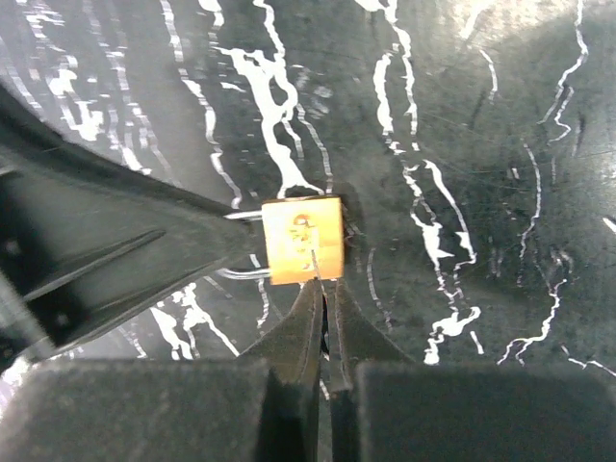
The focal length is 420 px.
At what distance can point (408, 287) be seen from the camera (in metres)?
0.180

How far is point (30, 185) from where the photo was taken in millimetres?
132

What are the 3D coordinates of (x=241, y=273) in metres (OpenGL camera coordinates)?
(-0.036, -0.023, -0.230)

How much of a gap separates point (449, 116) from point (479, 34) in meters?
0.028

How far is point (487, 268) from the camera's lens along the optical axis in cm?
15.9

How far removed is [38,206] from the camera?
5.35 inches

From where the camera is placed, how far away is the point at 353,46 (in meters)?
0.153

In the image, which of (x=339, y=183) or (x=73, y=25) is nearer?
(x=339, y=183)

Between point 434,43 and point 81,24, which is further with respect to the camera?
point 81,24

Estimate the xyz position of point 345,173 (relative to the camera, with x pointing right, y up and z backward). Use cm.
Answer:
(1.6, 2.4, -17.5)

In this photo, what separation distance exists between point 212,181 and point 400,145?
4.00 inches

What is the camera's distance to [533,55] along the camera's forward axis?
0.126 metres

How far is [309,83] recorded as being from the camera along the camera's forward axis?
0.551ft

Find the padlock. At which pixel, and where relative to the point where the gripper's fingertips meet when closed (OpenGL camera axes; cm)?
(304,239), offset (-0.2, 1.6, -2.8)

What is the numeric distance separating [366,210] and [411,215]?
2.0 cm

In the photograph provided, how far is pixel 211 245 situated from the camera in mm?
165

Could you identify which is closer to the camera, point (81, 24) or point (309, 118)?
point (309, 118)

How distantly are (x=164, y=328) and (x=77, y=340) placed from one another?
0.480 feet
